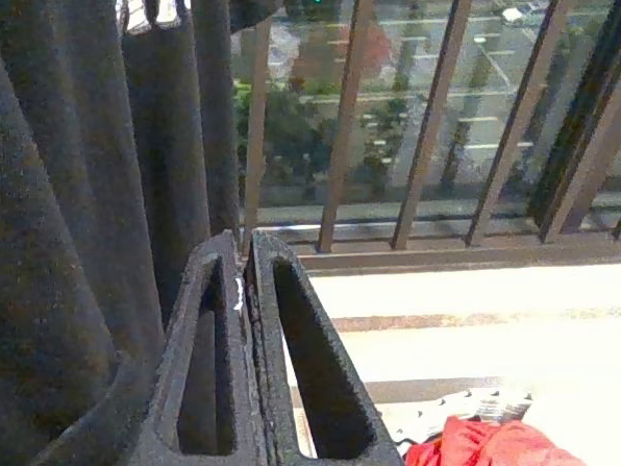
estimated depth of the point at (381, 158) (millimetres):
1161
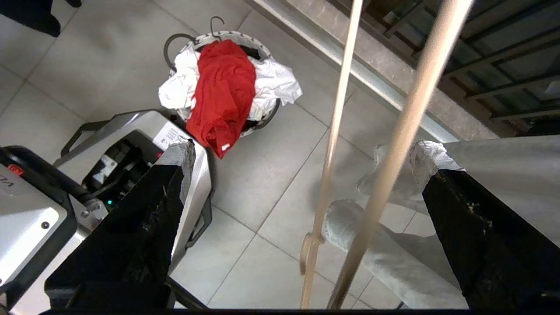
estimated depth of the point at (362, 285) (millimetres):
1466
